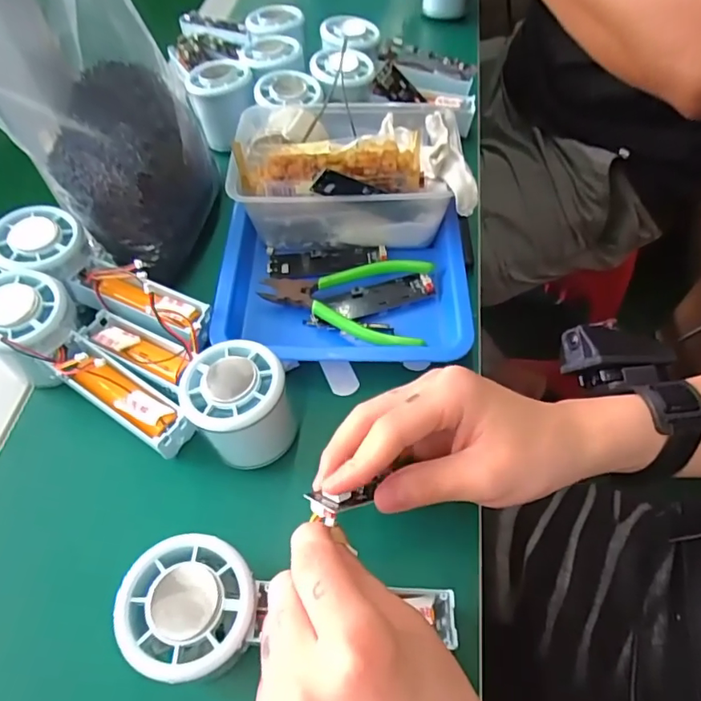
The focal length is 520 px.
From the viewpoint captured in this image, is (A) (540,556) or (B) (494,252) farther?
(B) (494,252)

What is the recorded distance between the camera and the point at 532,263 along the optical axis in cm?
70.8

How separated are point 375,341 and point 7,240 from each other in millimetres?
252

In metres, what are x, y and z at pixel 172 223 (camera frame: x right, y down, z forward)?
(-0.128, -0.091, 0.375)

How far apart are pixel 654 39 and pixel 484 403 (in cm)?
37.6

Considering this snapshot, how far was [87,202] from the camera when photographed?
33.9cm

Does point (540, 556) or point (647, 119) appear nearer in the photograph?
point (540, 556)

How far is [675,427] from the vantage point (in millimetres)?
282

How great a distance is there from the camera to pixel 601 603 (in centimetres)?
33.8

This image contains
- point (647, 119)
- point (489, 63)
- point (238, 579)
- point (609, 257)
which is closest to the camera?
point (238, 579)

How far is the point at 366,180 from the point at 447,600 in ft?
0.871

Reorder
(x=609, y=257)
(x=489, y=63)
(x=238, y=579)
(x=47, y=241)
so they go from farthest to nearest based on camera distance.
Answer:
(x=489, y=63)
(x=609, y=257)
(x=47, y=241)
(x=238, y=579)

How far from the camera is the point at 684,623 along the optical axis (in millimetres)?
306

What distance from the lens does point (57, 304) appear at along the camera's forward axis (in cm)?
32.3

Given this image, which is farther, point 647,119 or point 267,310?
point 647,119

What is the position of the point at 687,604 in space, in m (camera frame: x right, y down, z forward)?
(0.200, 0.151, 0.311)

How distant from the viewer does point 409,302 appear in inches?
15.10

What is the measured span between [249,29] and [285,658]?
0.534 m

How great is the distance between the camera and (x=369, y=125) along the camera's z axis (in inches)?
17.34

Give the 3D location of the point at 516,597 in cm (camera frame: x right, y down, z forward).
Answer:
(11.7, 17.3, 36.8)

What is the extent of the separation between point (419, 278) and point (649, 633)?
0.873 ft

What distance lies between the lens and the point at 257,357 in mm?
299

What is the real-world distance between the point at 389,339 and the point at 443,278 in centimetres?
7.5
